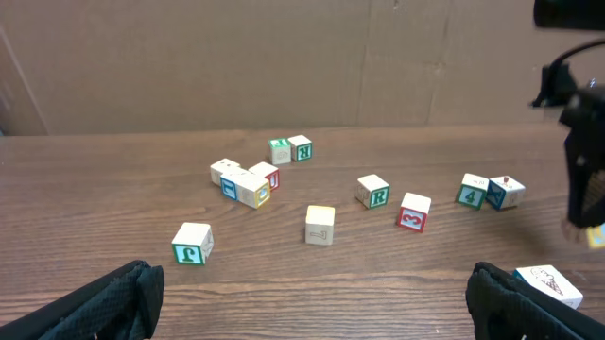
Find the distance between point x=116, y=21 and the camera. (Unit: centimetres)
53.7
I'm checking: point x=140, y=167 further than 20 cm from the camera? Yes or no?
Yes
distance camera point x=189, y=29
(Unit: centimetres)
54.3
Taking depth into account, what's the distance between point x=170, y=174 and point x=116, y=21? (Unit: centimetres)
30.6
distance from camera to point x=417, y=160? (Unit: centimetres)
50.8
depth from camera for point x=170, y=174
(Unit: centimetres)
46.9
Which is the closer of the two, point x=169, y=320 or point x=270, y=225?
point x=169, y=320
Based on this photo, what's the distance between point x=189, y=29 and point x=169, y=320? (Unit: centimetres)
48.2
